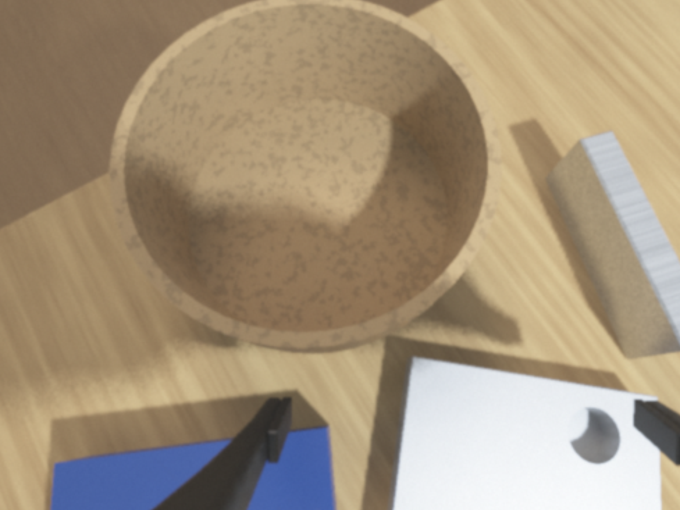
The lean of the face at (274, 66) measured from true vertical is 4 deg.
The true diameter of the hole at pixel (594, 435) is 16 mm.
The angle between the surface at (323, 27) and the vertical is 2 deg.
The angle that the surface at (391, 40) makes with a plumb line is 2 deg.
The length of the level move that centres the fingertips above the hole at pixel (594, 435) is 46 mm.
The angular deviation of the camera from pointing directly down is 15 deg.
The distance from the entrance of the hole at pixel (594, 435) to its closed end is 12 mm.
